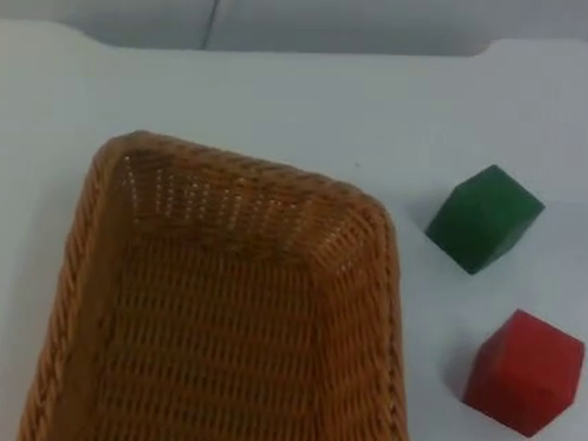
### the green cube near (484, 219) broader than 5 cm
Yes

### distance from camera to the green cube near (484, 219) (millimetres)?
Approx. 590 mm

